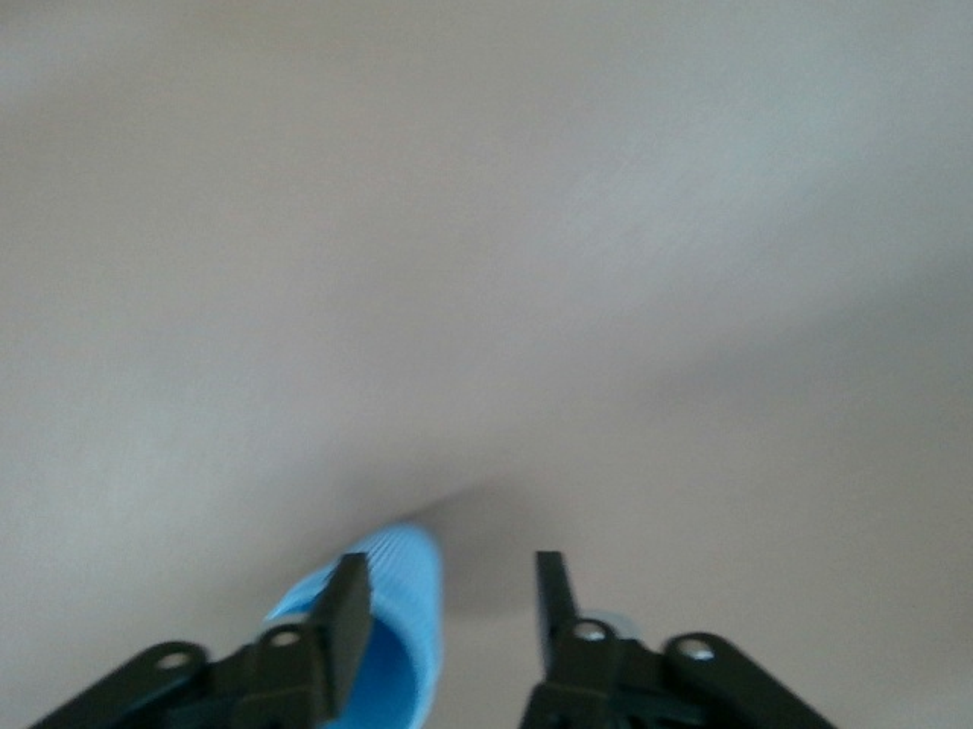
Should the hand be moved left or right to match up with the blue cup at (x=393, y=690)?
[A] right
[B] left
[B] left
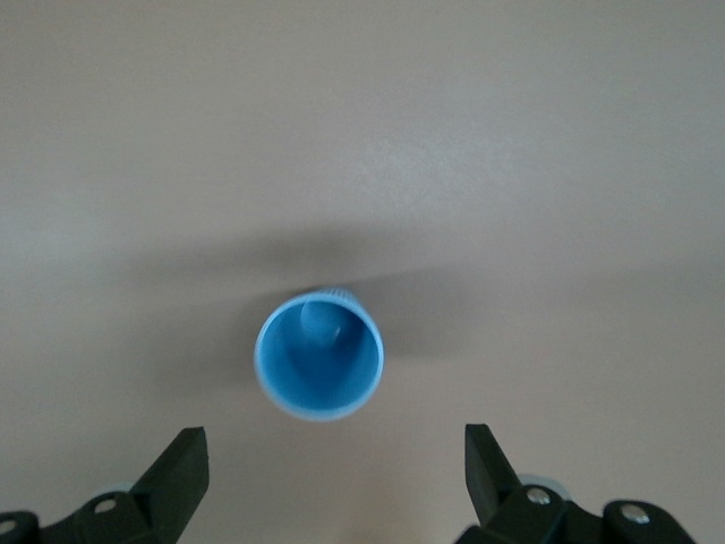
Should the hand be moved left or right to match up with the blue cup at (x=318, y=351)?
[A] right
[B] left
[B] left
